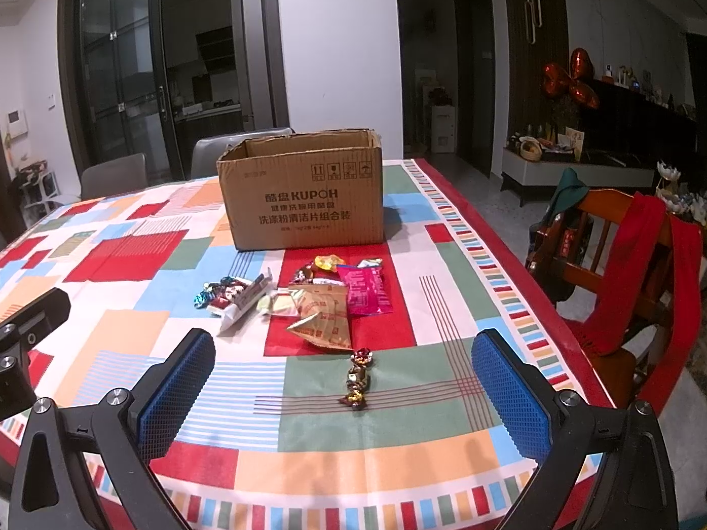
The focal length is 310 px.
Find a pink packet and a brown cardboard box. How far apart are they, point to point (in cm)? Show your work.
Pink packet: at (368, 298), depth ≈ 34.3 cm
Brown cardboard box: at (306, 188), depth ≈ 42.2 cm
Offset across the image ≈ 15.5 cm
Depth offset = 42.2 − 34.3 = 7.9 cm
Straight-line distance = √(offset across the image² + depth offset²) = √(15.5² + 7.9²) = 17.4 cm
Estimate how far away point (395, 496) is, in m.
0.165
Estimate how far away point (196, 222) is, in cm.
59.8
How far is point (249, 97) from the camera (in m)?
1.669
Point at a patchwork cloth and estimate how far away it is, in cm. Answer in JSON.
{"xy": [267, 458], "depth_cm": 19.6}
